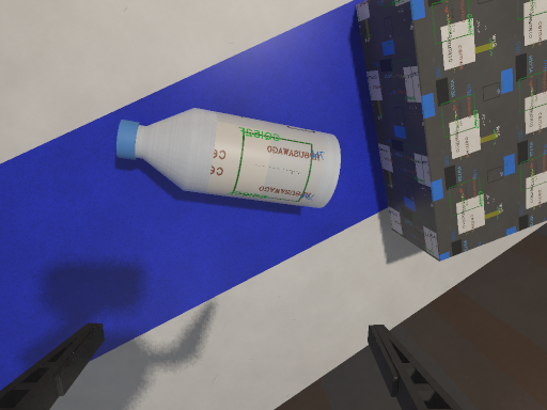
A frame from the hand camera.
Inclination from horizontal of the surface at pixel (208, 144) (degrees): 19 degrees
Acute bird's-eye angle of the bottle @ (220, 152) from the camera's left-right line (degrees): 11 degrees
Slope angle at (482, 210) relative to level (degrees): 0 degrees
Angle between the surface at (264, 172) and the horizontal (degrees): 6 degrees
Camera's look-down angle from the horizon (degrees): 68 degrees
